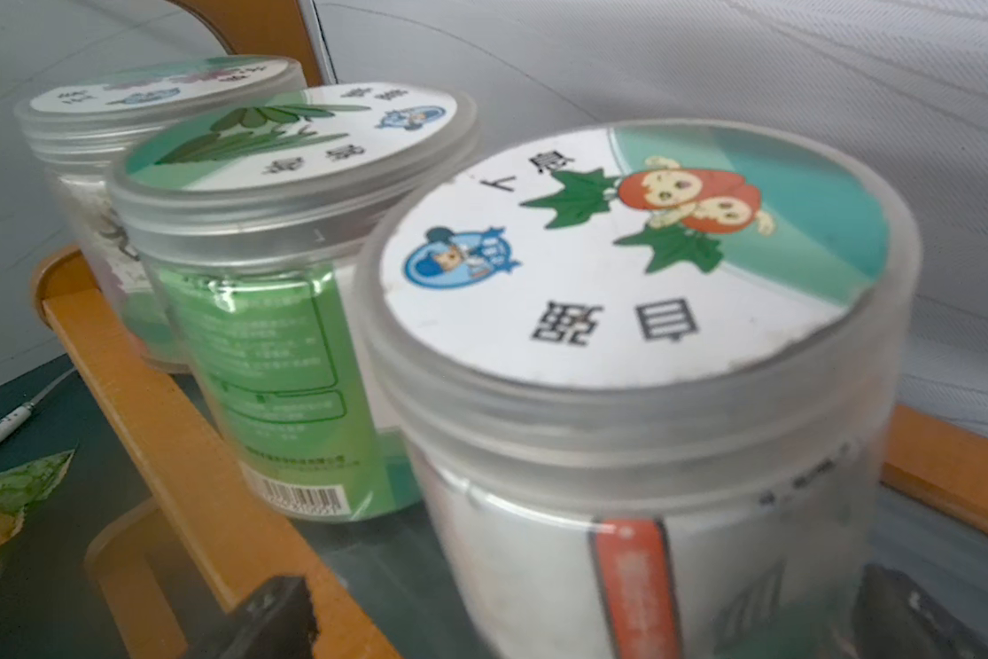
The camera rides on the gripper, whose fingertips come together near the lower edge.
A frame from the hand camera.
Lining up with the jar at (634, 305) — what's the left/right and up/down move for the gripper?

Right: 0.7 cm, up: 5.0 cm.

